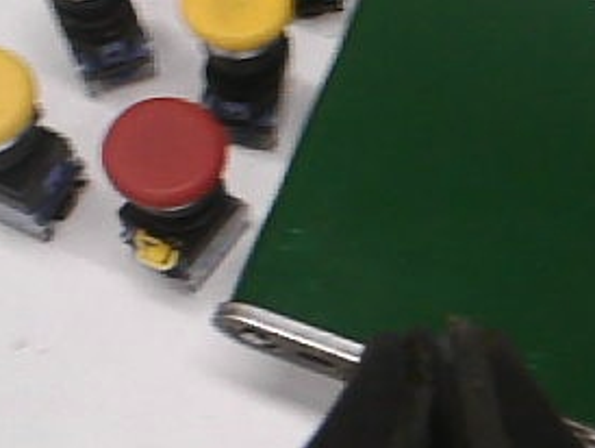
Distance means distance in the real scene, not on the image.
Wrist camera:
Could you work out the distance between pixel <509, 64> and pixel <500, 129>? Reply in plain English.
Straight-line distance, pixel <509, 64> to pixel <500, 129>: 2.6 cm.
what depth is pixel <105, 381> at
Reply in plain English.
Seen from the camera, pixel <105, 381> lies at a depth of 38.2 cm.
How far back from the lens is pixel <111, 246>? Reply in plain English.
The estimated depth of pixel <111, 246> from the camera is 40.2 cm.
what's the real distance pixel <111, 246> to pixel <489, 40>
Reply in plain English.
Measured in 3D, the distance from pixel <111, 246> to pixel <489, 40> is 15.7 cm.
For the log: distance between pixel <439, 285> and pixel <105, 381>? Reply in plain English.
The distance separating pixel <439, 285> and pixel <105, 381> is roughly 12.9 cm.
